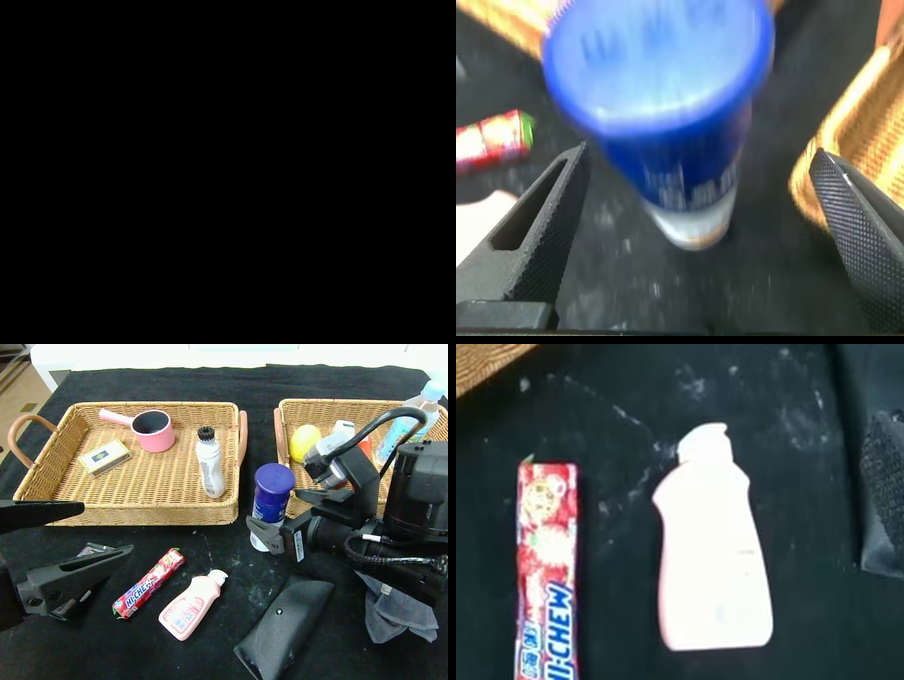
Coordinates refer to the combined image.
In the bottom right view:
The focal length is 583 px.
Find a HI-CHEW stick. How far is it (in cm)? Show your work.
Location: (546, 600)
Edge pixels: (517, 601), (575, 601)
Span in the image = 575 − 517 = 58 px
Real span ≈ 2.7 cm
Depth = focal length × real span ÷ span in the image = 583 × 2.7 ÷ 58 = 27.1 cm
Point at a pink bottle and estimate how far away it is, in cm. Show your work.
Location: (716, 547)
Edge pixels: (705, 423), (717, 648)
Span in the image = √((717 − 705)² + (648 − 423)²) = 225 px
Real span ≈ 11.5 cm
Depth = focal length × real span ÷ span in the image = 583 × 11.5 ÷ 225 = 29.8 cm
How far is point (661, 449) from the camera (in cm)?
32.8
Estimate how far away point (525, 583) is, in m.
0.28
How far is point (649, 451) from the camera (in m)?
0.33
